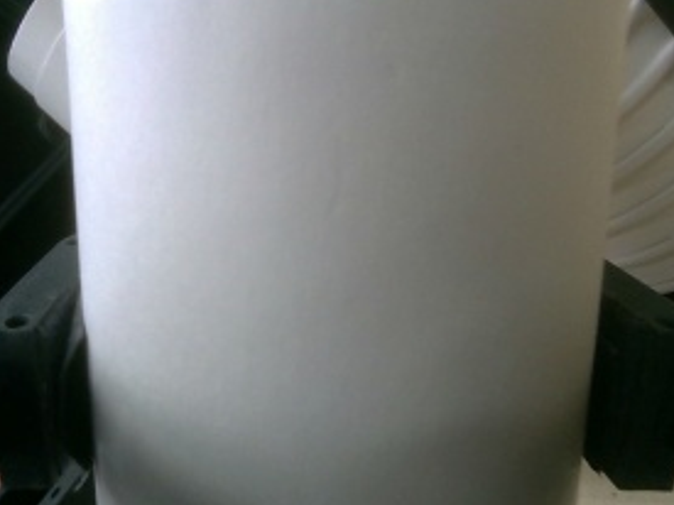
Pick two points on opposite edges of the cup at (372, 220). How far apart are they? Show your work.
True size ≈ 6.2 cm
Edge pixels: (77, 220), (604, 220)
Apparent size = 604 - 77 = 527 px
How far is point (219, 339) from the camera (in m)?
0.06
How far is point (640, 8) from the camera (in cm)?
11.6
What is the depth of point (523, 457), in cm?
6.1
